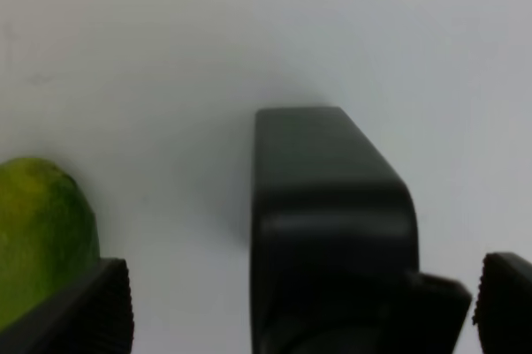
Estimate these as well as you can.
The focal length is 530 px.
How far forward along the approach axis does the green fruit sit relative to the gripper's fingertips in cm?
About 3.4 centimeters
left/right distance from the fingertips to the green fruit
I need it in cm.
7.3 centimeters to the left
